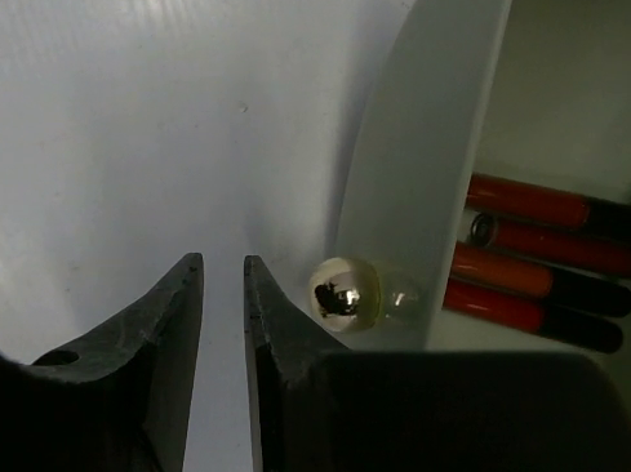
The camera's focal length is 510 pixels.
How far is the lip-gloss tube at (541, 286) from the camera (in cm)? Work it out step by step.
Physical size ≈ 1.3 cm
Edges: (538, 300), (546, 266)
Size in pixels = √((546 - 538)² + (300 - 266)²) = 35 px
Depth = focal length × physical size / size in pixels = 510 × 1.3 / 35 = 18.9 cm
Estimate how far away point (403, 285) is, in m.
0.130
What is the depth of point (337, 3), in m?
0.177
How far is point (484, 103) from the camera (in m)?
0.101
